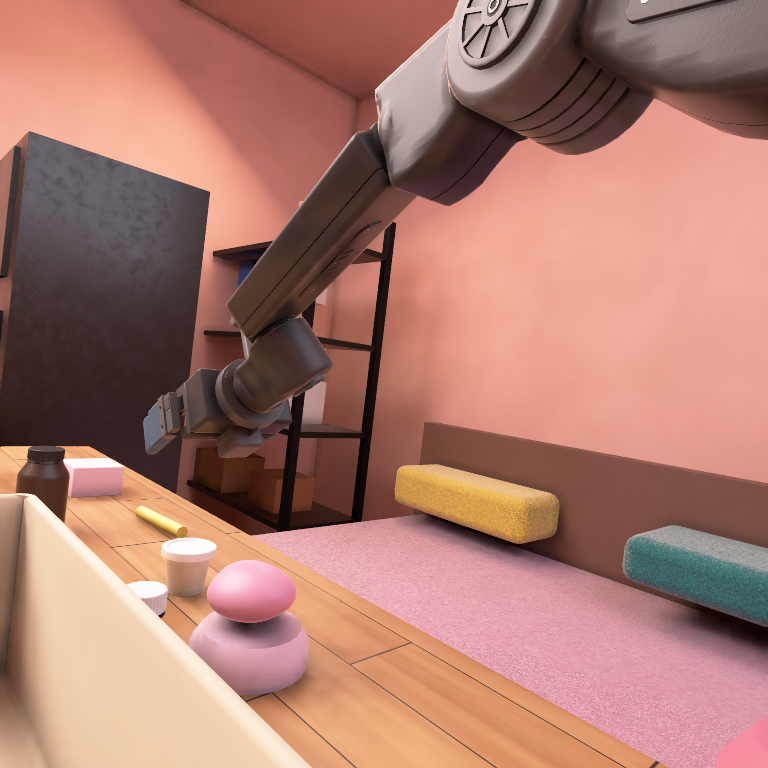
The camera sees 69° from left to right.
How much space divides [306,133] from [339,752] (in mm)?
3233

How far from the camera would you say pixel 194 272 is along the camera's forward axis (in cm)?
194.9

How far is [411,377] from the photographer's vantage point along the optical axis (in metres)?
2.852

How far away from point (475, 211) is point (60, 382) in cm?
187.5

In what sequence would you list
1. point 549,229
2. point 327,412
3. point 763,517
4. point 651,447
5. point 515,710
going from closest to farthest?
point 515,710 < point 763,517 < point 651,447 < point 549,229 < point 327,412

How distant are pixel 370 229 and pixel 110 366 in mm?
1650

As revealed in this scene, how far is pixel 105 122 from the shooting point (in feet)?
7.973

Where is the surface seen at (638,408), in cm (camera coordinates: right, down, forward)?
(92.0, 8.9, 202.7)

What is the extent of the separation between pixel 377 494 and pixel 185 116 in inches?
82.17

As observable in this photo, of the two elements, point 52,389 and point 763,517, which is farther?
point 52,389

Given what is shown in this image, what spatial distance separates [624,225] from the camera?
6.941 ft

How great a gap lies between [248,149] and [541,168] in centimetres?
149.2

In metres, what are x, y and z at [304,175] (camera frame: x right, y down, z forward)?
(-0.446, -1.170, 3.147)

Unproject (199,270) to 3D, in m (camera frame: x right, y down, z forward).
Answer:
(-0.645, -0.397, 1.960)

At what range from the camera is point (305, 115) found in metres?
3.117

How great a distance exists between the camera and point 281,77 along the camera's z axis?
2.994 m

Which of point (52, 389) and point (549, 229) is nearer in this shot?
point (52, 389)

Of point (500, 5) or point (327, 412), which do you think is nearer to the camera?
point (500, 5)

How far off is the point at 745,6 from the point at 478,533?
2.206m

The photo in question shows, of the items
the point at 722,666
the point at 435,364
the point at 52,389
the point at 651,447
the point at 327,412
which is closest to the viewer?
the point at 722,666

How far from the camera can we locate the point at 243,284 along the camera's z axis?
44.5cm

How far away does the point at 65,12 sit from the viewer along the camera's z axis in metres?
2.293

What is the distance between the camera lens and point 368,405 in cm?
243.5
